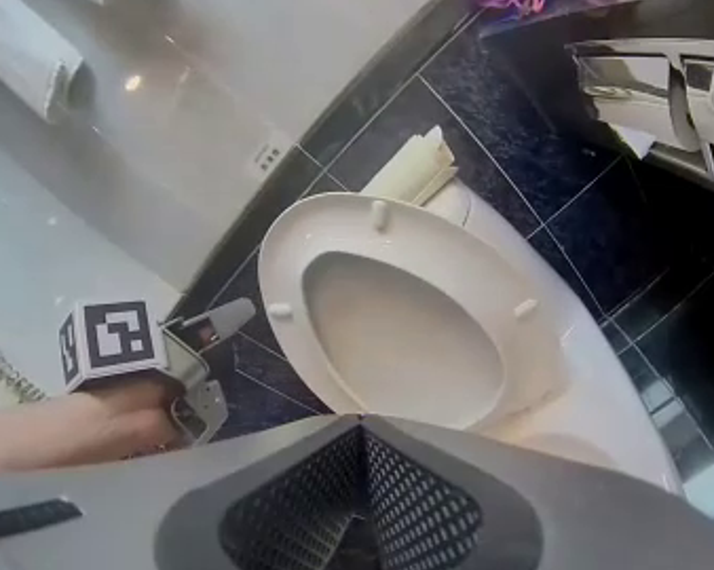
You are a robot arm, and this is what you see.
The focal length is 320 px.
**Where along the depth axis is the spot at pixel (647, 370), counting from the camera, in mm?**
613 mm

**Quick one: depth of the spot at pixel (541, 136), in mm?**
500 mm

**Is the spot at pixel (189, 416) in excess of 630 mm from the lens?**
no

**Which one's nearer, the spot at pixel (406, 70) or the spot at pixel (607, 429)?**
the spot at pixel (607, 429)

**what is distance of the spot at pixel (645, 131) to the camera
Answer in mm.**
235 mm

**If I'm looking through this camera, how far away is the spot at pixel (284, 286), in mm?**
454 mm

